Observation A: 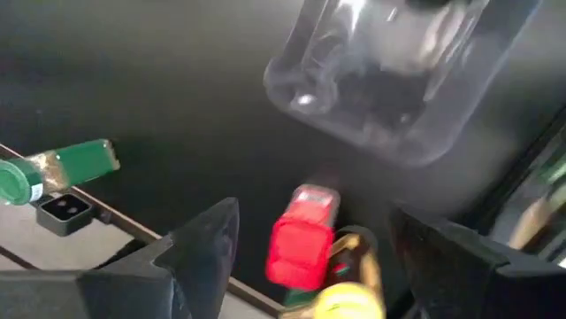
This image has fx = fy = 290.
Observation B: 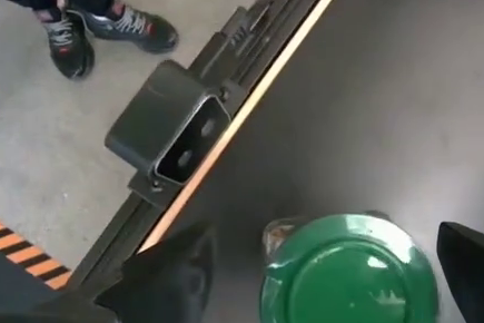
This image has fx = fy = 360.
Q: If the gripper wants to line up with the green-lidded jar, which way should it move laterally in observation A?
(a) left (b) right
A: a
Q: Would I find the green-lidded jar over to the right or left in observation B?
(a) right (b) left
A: a
